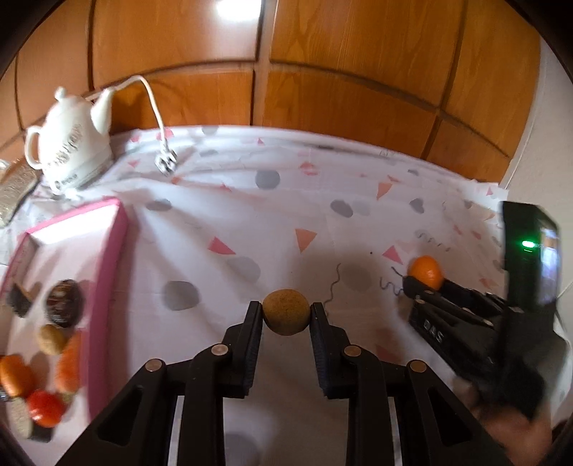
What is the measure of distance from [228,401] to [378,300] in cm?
14.5

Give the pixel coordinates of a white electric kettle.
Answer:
[68, 143]

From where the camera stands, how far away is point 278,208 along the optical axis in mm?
242

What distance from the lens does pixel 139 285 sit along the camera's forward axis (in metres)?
0.15

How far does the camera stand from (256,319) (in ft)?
0.34

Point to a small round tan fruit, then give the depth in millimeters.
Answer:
(285, 313), 106 millimeters

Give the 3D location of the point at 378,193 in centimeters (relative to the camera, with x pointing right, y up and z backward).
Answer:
(13.1, 7.9, -28.0)

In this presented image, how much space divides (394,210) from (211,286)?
25.3 cm

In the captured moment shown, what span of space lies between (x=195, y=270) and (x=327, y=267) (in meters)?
0.12

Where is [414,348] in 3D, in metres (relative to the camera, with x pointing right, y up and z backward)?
(0.108, -0.082, -0.146)

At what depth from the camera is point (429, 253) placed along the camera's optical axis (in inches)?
9.14

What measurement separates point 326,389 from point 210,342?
0.09 meters

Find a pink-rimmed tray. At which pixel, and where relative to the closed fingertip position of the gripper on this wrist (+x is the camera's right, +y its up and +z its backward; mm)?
[107, 280], offset (-138, 11, 0)

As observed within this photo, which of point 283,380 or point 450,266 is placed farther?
point 450,266

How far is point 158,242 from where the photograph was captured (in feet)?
0.59

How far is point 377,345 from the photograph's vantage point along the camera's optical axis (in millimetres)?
149

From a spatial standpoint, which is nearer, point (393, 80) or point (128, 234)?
point (128, 234)

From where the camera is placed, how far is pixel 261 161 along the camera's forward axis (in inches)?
12.12

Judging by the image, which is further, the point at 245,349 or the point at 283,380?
the point at 283,380

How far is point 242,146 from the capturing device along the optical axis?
342mm
